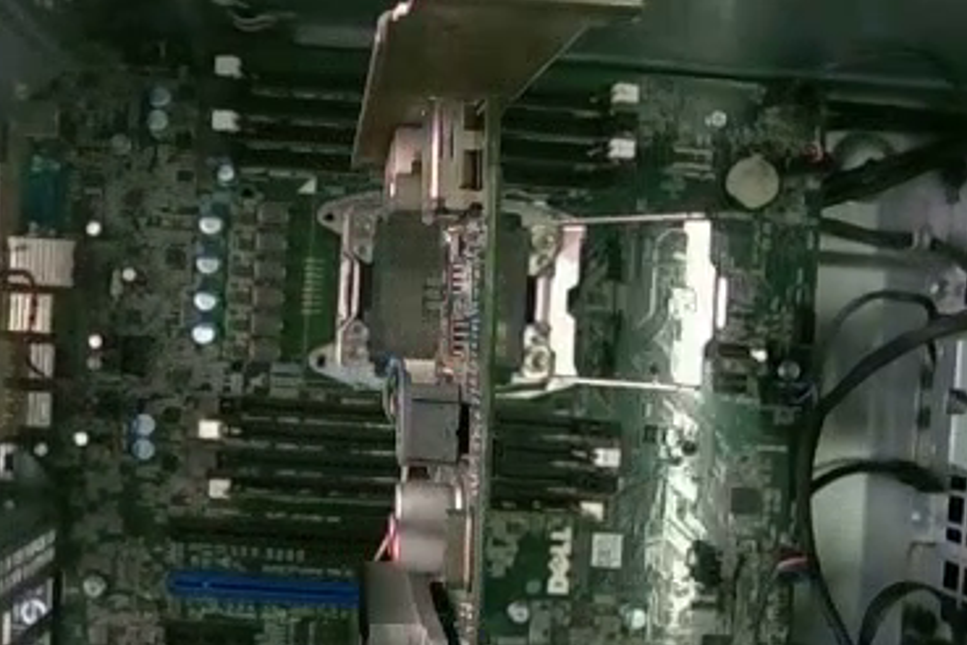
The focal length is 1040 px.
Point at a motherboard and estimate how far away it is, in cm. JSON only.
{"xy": [245, 318], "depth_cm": 39.5}
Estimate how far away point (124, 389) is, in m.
0.40
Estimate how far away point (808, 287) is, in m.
0.40
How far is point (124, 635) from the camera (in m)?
0.40
